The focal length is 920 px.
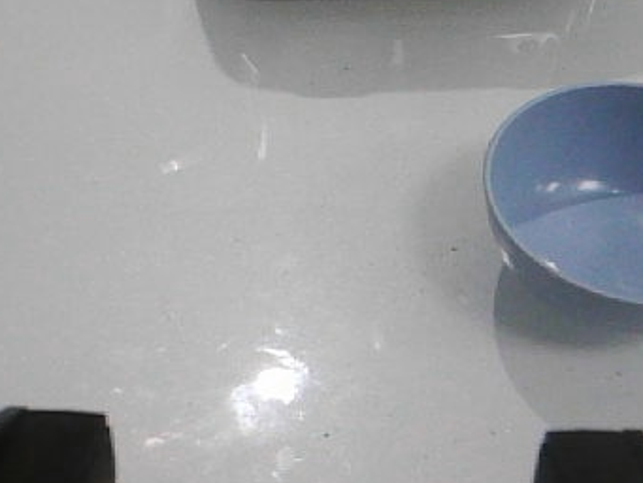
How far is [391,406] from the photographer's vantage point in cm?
40.5

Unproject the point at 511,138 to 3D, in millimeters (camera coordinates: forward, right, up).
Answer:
(443, 91, 49)

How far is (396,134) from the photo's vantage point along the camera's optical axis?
1.691 ft

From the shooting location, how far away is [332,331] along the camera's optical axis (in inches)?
17.03

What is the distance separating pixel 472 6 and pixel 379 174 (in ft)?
0.515

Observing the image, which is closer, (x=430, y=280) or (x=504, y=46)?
(x=430, y=280)

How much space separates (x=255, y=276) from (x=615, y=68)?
25.4 centimetres

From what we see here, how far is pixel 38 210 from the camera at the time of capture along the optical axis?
0.487 metres

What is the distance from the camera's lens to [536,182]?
0.465m

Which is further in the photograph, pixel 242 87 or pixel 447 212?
pixel 242 87

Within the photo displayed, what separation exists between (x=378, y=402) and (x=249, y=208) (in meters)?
0.133

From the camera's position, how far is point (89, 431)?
10.8 cm

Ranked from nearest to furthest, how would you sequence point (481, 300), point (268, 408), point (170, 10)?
point (268, 408) → point (481, 300) → point (170, 10)

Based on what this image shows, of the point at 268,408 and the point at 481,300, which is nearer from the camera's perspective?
the point at 268,408

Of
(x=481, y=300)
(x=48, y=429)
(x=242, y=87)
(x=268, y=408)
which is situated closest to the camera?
(x=48, y=429)

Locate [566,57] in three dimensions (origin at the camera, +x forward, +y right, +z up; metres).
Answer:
(0.553, 0.146, 0.109)

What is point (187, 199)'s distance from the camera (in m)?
0.489

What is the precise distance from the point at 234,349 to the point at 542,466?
0.327m

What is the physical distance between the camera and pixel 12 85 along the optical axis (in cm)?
55.1

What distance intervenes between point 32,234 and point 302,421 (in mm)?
178

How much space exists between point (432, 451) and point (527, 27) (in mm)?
296

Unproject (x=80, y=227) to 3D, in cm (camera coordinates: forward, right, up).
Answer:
(47.9, -12.4, 0.7)

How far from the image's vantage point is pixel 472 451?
39.0 cm
